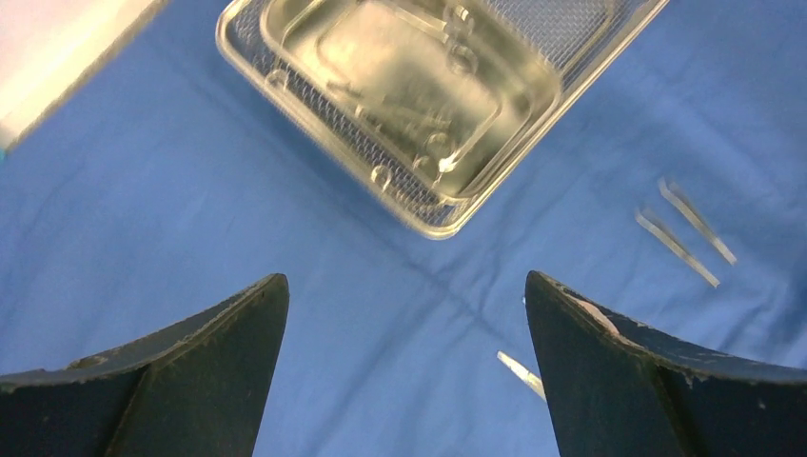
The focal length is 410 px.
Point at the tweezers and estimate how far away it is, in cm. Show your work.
Location: (645, 219)
Edge pixels: (638, 211), (714, 287)
Apparent size = √((714 − 638)² + (287 − 211)²) = 107 px
Physical size ≈ 11.2 cm
Distance = focal length × physical size / apparent size = 410 × 11.2 / 107 = 42.9 cm
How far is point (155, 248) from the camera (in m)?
0.36
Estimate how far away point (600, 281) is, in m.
0.41
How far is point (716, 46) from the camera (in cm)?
43.7
